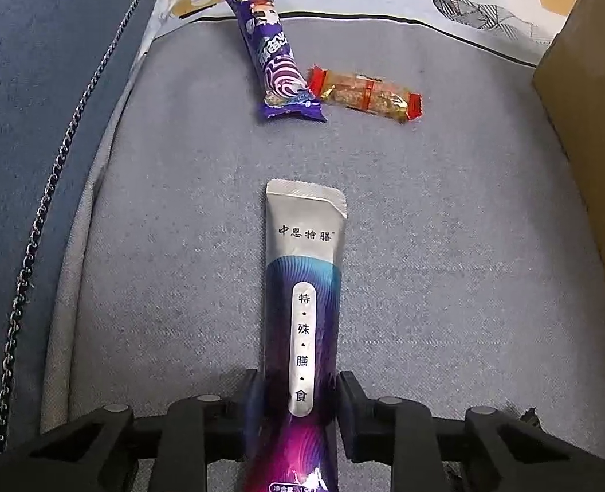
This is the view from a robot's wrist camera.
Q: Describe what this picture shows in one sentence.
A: A black gripper is positioned around a shiny silver, blue and purple sachet with Chinese writing on a grey fabric surface, with two small wrapped snacks farther back.
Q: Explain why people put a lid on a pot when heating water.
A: A lid traps heat and steam, so the water boils sooner and uses less energy.
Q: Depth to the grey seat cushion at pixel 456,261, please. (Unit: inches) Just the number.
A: 8
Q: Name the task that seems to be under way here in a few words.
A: Picking up a packet
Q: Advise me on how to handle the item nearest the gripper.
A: Grip it gently by its sides so the packaging doesn't burst or crease.
